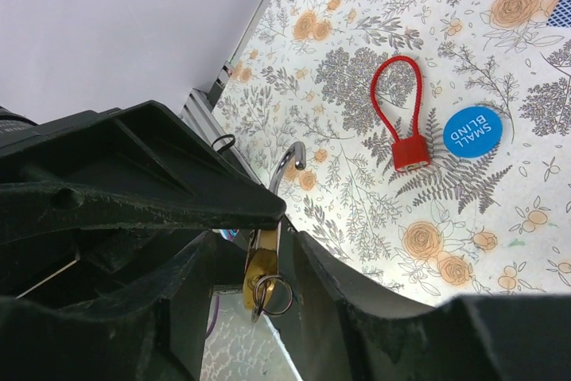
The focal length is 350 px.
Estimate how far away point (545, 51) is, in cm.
29.7
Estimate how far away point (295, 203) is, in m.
0.495
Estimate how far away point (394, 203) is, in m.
0.382
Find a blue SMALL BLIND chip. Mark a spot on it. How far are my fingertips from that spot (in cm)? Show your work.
Where the fingertips would meet: at (254, 236), depth ≈ 14.9 cm
Blue SMALL BLIND chip: at (471, 131), depth ≈ 32.7 cm
Forward = object depth - fingertip depth = 32.7 - 14.9 = 17.8 cm
Right of the fingertips ≈ 20.8 cm
Down from the fingertips ≈ -7.8 cm
Distance = √(forward² + right² + down²) = √(17.8² + 20.8² + (-7.8)²) = 28.5 cm
